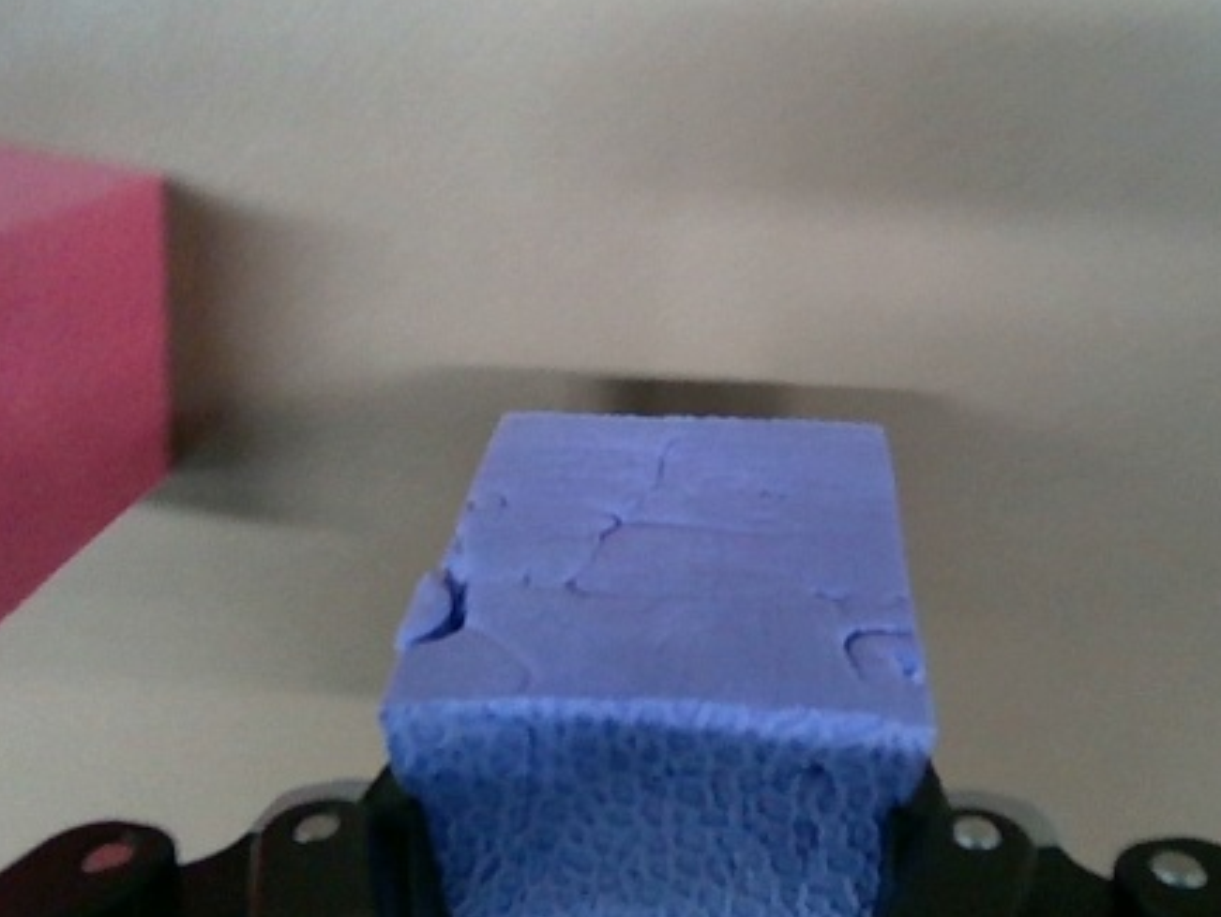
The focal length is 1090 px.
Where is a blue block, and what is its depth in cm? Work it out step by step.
Pixel: (662, 721)
Edge pixels: (384, 715), (929, 715)
Size in the image = 929 - 384 = 545 px
True size: about 5.9 cm
Depth = focal length * true size / size in the image = 1090 * 5.9 / 545 = 11.8 cm
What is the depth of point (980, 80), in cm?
17.6
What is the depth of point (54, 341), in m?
0.163
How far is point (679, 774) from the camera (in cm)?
11.9
